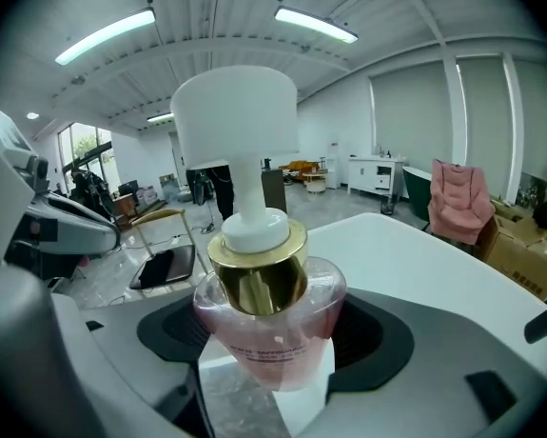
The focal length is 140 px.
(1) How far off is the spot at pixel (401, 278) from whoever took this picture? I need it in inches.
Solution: Approximately 17.4 inches.
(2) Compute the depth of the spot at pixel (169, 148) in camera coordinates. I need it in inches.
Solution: Approximately 154.1 inches.
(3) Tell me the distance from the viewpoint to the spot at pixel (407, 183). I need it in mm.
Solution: Approximately 1535 millimetres.
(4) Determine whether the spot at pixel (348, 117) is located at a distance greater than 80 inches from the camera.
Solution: Yep.
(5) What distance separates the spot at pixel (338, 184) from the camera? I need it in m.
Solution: Approximately 3.327 metres.
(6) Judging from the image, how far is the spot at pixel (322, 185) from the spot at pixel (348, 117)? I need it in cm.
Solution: Approximately 169.2 centimetres.
